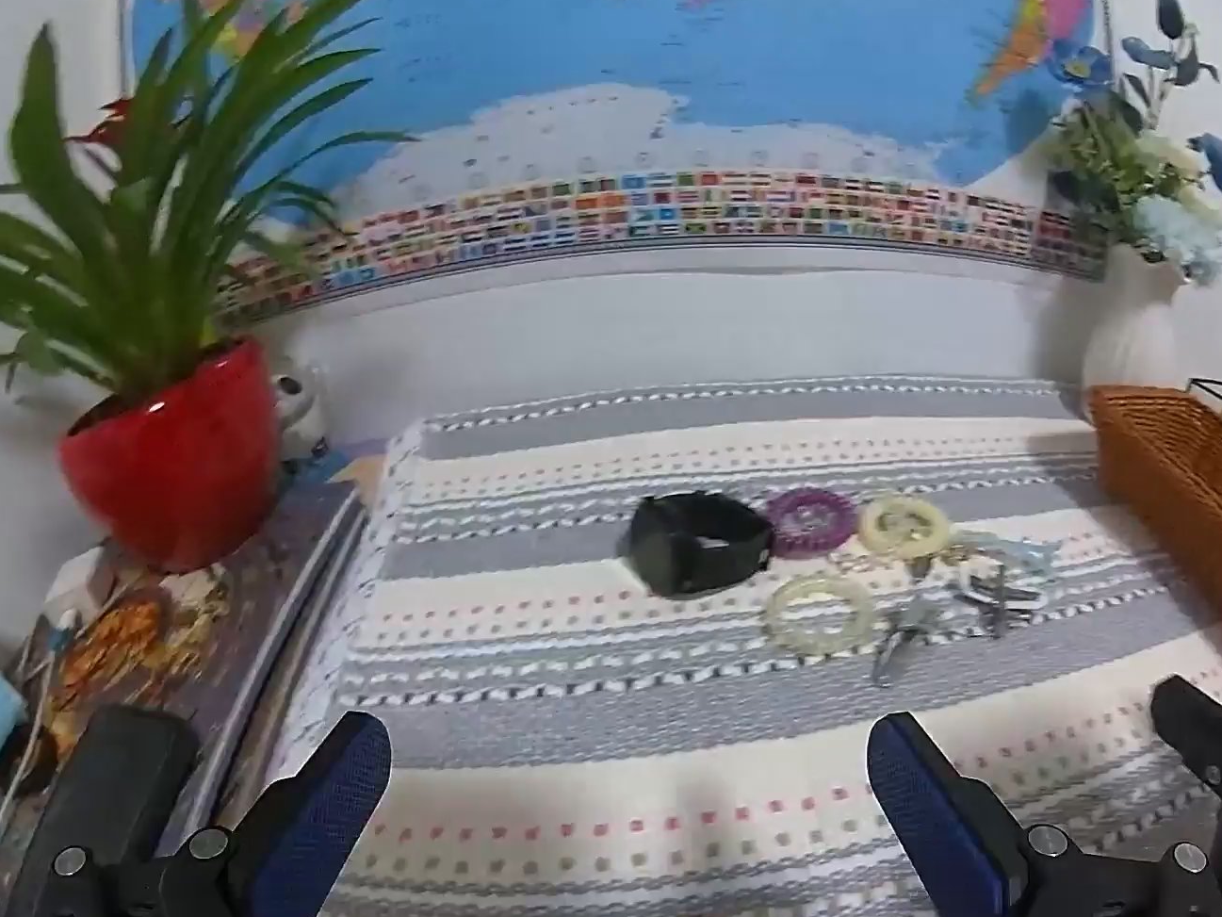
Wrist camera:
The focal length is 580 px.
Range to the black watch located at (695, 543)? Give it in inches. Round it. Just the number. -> 11
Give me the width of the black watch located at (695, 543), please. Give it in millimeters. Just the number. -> 73
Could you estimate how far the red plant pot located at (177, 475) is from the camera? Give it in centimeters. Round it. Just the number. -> 25
